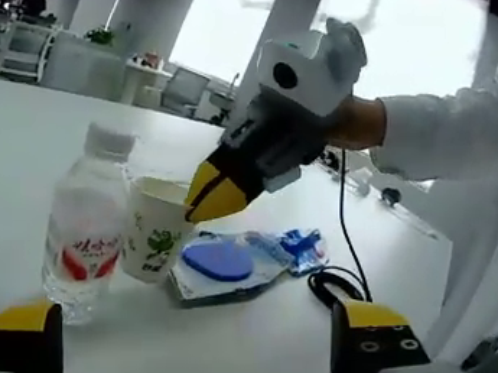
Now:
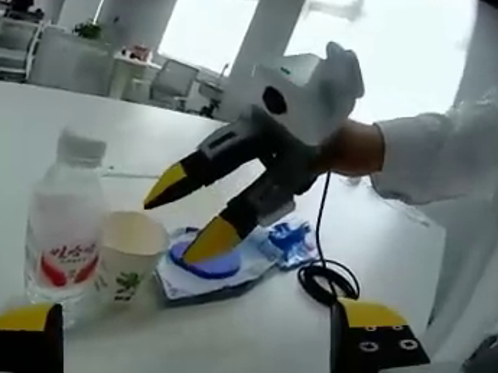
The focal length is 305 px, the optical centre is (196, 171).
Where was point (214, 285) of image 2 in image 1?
[227, 287]
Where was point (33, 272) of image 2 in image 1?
[53, 266]
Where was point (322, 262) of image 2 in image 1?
[332, 269]
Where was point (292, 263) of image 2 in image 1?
[303, 269]
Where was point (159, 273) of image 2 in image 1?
[174, 275]
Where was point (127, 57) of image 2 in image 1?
[139, 64]
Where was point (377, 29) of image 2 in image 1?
[389, 39]
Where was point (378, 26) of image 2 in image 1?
[390, 36]
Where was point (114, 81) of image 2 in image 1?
[126, 88]
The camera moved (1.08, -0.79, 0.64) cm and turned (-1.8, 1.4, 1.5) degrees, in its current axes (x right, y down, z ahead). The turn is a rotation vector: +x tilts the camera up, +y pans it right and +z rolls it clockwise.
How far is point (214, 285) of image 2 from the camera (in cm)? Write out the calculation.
In image 1: (227, 287)
Lens distortion: too large to triangulate
Depth ≈ 35.2 cm
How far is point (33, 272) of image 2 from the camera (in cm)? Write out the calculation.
In image 1: (53, 266)
Lens distortion: too large to triangulate
Depth ≈ 19.6 cm
